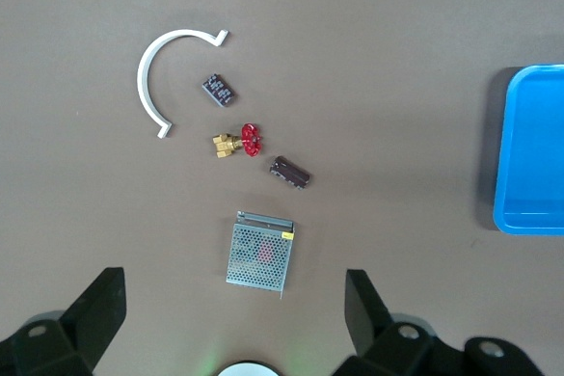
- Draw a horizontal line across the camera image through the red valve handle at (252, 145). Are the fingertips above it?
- No.
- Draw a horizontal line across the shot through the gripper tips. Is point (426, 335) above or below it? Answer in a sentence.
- In the shot, point (426, 335) is below the gripper tips.
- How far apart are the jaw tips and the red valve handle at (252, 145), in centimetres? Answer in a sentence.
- The gap between the jaw tips and the red valve handle at (252, 145) is about 41.9 centimeters.
